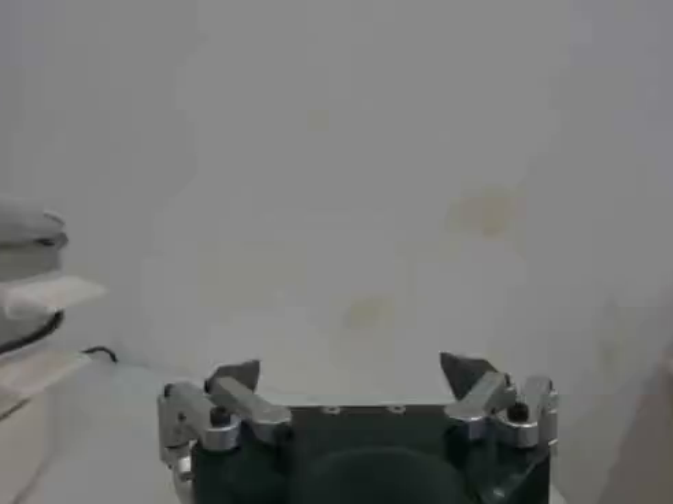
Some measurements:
Compute the depth difference, the surface at <99, 22> minus the surface at <70, 471>. Give it in mm.
210

How far is the surface at <447, 136> from me, looking through this camera? Give it in mm.
626

Distance of the surface at <610, 128> from the lens? Give it in mm.
612

In this picture, how far from the camera is the surface at <3, 133>? Give it in mm.
669

Depth to the surface at <139, 102>, please. Give it in mm.
651

In the actual world, the surface at <3, 133> is how far from the surface at <447, 136>? Give it in mm.
649

